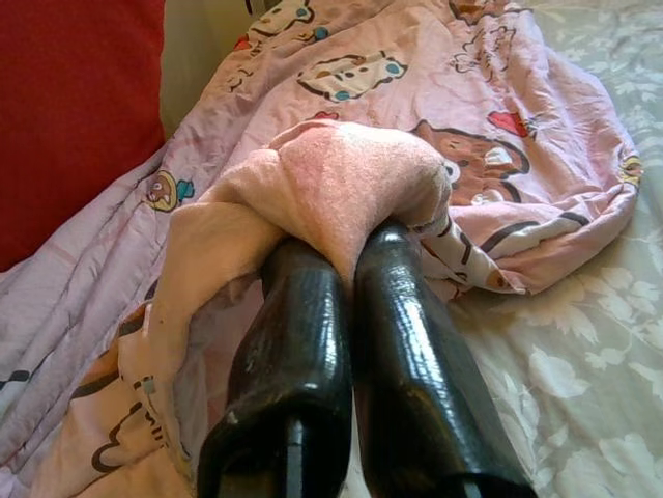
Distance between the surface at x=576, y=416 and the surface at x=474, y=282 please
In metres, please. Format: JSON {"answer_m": 0.140}
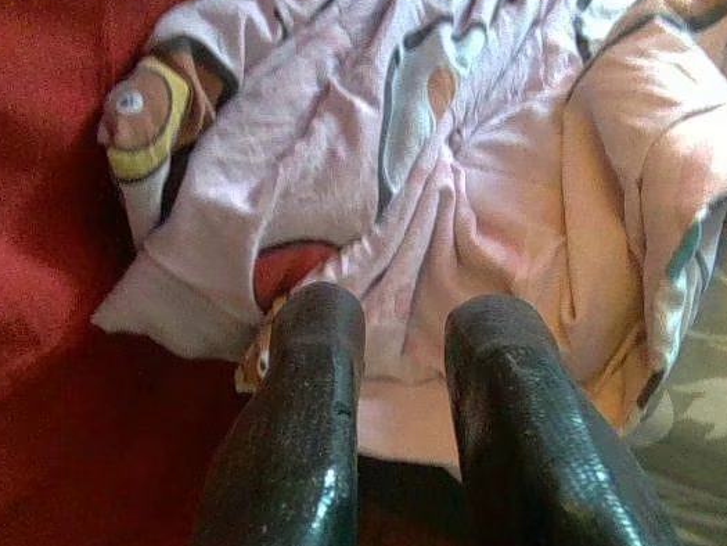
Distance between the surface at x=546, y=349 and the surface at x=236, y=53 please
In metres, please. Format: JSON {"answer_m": 0.271}
